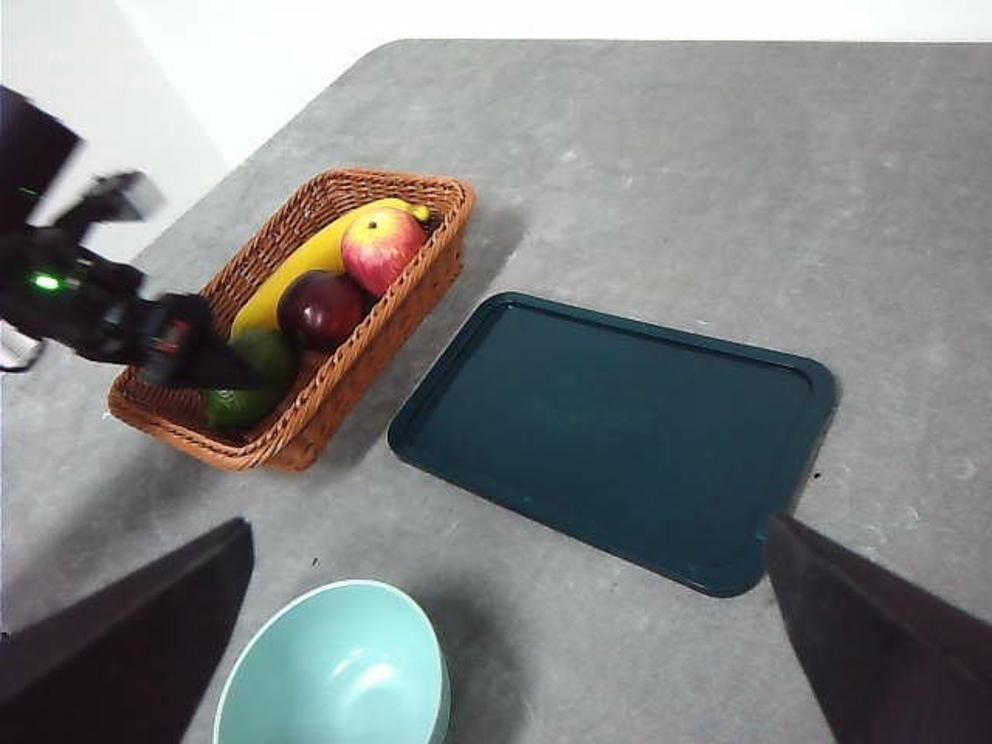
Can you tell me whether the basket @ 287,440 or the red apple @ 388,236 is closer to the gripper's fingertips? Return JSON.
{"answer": "basket"}

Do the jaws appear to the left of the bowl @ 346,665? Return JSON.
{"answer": false}

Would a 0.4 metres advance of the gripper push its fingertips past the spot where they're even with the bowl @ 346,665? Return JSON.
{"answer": true}

